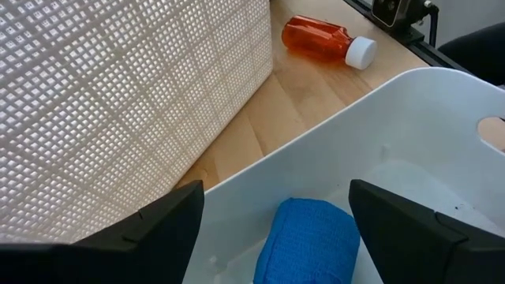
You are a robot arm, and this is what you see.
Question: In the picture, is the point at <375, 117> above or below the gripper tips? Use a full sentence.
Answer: In the picture, the point at <375, 117> is above the gripper tips.

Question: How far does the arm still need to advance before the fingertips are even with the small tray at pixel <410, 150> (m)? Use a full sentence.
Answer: For the fingertips to be even with the small tray at pixel <410, 150>, the arm must advance 0.078 metres.

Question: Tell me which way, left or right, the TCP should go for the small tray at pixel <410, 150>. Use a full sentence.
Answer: With the gripper as reference, the small tray at pixel <410, 150> sits to the right.

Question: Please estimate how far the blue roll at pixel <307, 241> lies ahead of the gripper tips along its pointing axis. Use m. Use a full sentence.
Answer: The blue roll at pixel <307, 241> lies ahead of the gripper tips, along the gripper axis, by 0.013 metres.

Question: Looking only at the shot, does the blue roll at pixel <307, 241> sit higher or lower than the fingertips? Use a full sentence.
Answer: The blue roll at pixel <307, 241> is lower in the shot.

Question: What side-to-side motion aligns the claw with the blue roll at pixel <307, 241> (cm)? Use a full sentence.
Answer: Taken left-right from the claw, the blue roll at pixel <307, 241> is located 1.8 centimetres to the right.

